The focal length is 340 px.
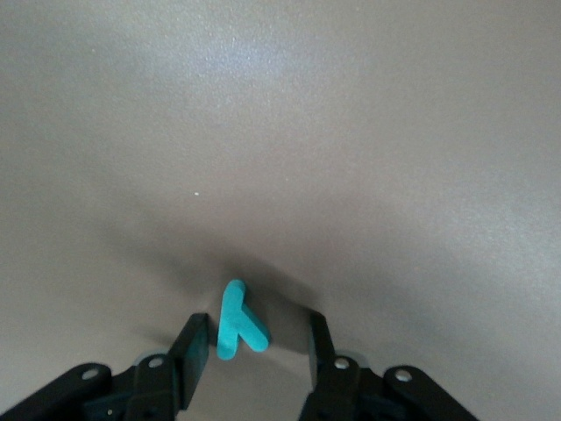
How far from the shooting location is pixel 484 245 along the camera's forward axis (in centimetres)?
14.9

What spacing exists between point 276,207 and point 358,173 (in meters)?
0.037

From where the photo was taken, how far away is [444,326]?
0.507ft

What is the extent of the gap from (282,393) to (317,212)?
3.45 inches

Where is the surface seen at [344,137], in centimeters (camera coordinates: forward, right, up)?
(14.1, 2.6, 3.1)

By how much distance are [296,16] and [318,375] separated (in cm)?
13.5

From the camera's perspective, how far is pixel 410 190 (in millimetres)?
145

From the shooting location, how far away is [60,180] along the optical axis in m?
0.143

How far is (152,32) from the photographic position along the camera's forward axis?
5.28 inches

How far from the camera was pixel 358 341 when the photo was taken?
0.509ft

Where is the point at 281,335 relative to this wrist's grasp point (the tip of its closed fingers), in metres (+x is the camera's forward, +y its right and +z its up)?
(-0.009, 0.010, 0.003)

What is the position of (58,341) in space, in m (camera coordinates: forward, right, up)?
(0.154, -0.103, -0.060)

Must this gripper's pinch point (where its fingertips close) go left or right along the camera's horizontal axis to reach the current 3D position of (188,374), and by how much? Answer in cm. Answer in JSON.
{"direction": "left", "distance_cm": 2.5}

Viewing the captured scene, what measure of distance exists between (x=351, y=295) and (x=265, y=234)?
0.156 feet

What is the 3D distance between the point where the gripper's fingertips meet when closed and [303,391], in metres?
0.033

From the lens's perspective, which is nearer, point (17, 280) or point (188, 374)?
point (188, 374)

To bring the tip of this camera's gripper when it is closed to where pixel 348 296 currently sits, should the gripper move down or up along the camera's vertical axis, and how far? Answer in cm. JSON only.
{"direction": "up", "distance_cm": 2.2}

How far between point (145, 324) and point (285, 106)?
4.51 inches

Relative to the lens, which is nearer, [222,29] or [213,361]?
[222,29]

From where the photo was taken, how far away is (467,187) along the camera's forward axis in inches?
5.70

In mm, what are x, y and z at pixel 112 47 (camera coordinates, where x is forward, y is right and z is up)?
(135, -68, 66)

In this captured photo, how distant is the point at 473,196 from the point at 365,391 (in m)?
0.093

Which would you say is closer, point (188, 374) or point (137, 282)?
point (188, 374)

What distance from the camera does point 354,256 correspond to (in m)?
0.149

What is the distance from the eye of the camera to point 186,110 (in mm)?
139
